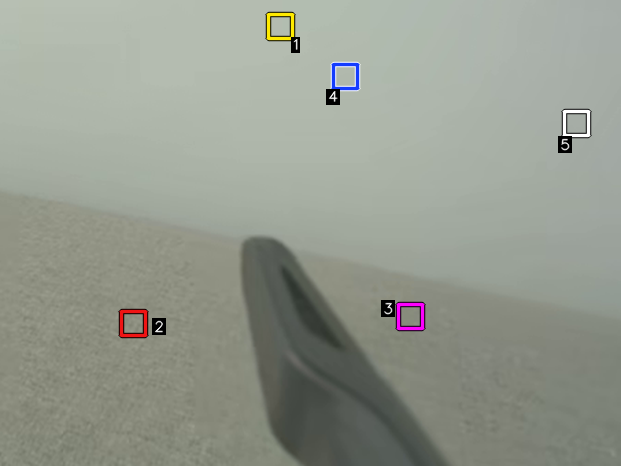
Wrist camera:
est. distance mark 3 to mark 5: 24 centimetres
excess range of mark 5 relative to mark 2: 21 centimetres
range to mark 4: 57 centimetres
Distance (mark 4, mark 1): 7 centimetres
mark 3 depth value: 42 centimetres
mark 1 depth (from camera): 56 centimetres
